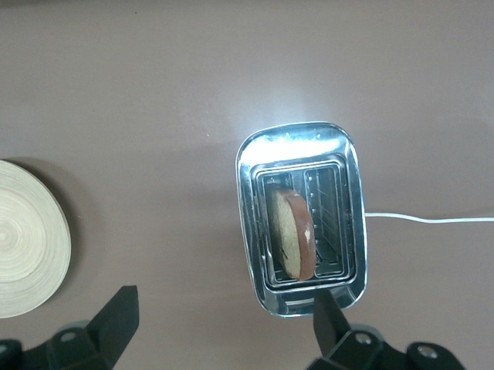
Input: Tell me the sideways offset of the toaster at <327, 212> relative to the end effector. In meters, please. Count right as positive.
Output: 0.128
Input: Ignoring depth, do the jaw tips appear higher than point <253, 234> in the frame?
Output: no
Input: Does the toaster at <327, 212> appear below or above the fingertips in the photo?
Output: above
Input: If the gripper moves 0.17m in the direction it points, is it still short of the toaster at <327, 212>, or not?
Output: yes
